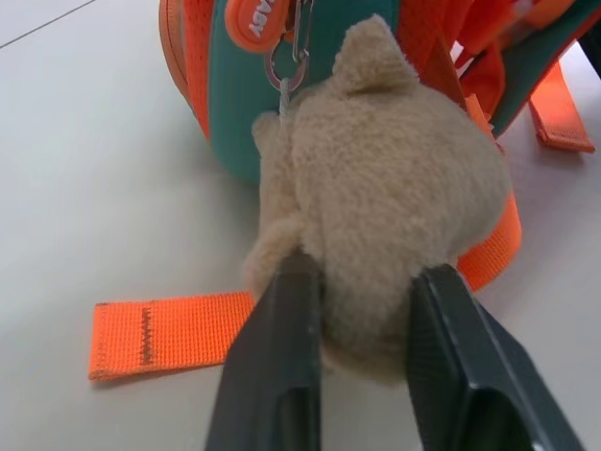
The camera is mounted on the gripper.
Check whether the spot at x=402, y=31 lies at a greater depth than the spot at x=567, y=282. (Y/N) N
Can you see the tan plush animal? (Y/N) Y
